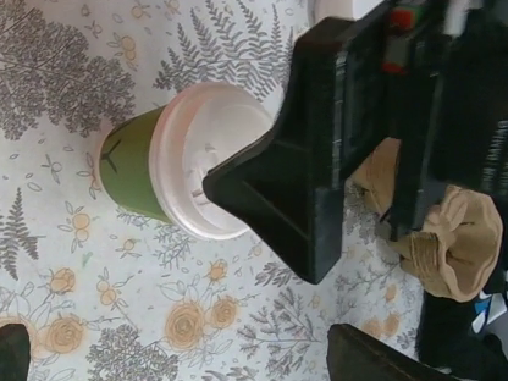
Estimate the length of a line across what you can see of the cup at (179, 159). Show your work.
True size ≈ 7.7 cm
Opposite edges: (165, 221), (197, 84)
Size in the image = √((197 − 165)² + (221 − 84)²) = 141 px
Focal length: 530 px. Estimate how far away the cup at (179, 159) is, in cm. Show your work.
Distance from the camera = focal length × true size ÷ size in the image = 530 × 7.7 ÷ 141 = 28.9 cm
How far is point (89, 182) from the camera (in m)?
0.375
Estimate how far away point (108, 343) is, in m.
0.401
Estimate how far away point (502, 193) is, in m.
0.185
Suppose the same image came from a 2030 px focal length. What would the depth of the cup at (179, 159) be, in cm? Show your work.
Distance from the camera = focal length × true size ÷ size in the image = 2030 × 7.7 ÷ 141 = 110.9 cm
